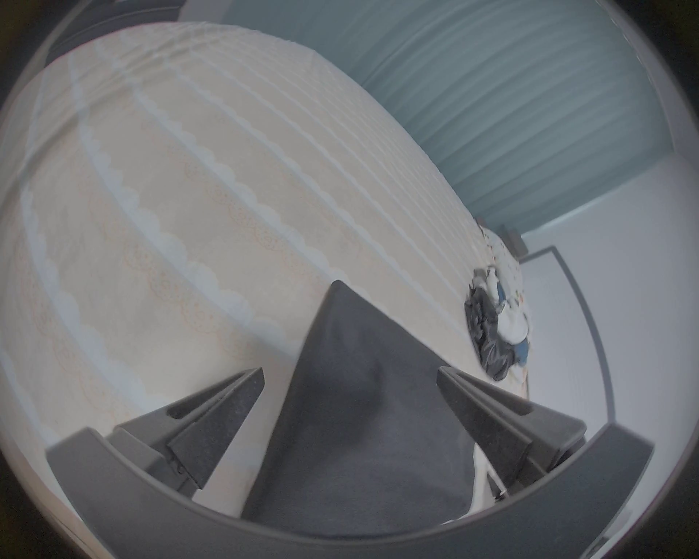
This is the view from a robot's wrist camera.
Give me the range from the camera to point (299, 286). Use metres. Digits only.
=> 0.147
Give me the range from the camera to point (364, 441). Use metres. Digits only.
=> 0.114
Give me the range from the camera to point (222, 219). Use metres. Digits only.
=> 0.122
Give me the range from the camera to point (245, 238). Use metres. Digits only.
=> 0.130
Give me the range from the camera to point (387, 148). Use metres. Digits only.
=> 0.438
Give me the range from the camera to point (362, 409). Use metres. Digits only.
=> 0.124
